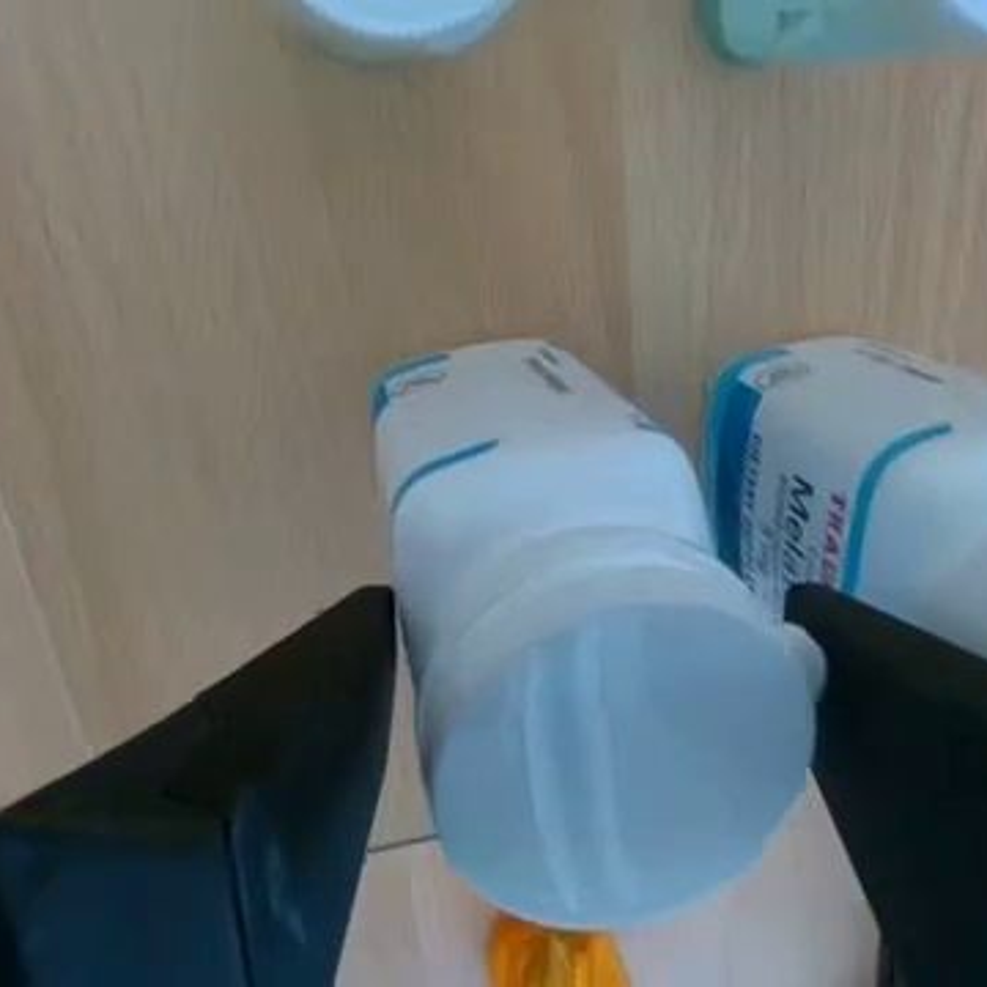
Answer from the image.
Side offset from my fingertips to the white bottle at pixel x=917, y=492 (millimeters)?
Maybe 41 millimeters right.
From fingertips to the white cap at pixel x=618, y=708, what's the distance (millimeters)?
roughly 27 millimeters
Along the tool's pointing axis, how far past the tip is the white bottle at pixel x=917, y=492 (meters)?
That'd be 0.007 meters.
